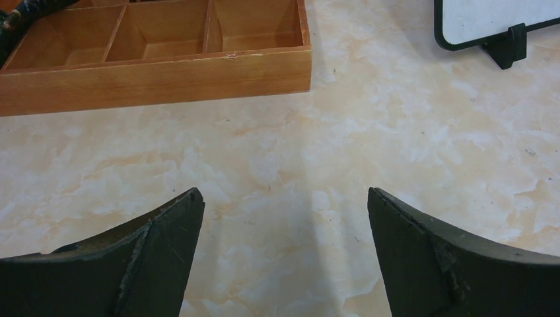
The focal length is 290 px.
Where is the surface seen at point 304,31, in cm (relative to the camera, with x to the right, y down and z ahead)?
(1.7, -10.8, 24.2)

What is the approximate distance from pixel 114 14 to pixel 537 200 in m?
0.400

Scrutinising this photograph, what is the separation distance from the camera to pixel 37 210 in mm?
221

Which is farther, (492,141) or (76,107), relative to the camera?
(76,107)

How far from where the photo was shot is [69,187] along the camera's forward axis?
23.0 centimetres

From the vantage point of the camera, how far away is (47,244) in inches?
8.14

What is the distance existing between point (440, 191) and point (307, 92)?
140 millimetres

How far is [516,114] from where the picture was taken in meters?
0.245

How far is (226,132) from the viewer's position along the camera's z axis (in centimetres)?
25.0

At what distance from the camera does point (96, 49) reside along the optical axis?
0.308 metres

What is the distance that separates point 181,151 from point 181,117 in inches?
1.51

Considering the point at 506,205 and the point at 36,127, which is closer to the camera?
the point at 506,205

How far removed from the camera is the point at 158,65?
232 millimetres

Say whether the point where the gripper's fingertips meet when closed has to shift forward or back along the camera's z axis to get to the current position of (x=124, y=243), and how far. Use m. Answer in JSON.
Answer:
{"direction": "back", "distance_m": 0.071}

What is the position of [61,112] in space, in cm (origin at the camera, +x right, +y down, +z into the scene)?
(-21.6, -4.4, 27.2)

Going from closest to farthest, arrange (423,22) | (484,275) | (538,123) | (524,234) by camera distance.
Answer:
(484,275) < (524,234) < (538,123) < (423,22)

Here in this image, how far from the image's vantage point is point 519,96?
25.5cm

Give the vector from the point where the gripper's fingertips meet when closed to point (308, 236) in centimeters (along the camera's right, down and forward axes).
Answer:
(1.6, 3.5, 5.1)

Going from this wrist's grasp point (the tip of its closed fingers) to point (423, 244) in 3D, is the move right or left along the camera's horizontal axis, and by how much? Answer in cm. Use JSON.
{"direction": "right", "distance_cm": 4.4}

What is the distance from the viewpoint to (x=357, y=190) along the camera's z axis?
0.707 ft

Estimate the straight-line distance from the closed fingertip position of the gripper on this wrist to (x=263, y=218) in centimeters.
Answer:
6.6

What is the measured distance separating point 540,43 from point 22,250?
1.626 ft

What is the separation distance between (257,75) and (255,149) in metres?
0.065

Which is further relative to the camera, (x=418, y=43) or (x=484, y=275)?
(x=418, y=43)

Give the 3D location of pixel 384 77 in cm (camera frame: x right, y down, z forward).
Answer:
(9.6, -7.8, 27.5)

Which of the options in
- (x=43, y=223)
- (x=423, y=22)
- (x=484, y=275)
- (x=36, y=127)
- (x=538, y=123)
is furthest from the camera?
(x=423, y=22)

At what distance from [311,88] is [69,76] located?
0.208m
